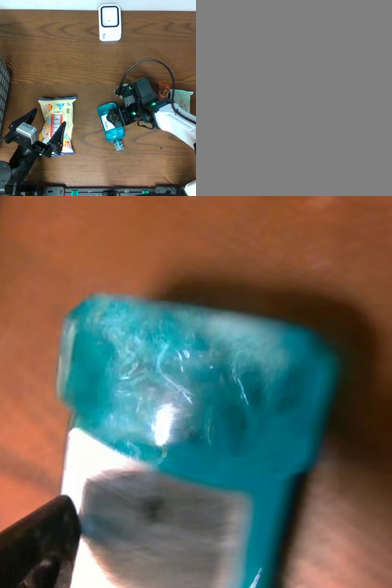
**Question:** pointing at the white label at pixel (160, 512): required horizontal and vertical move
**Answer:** left 0.018 meters, up 0.006 meters

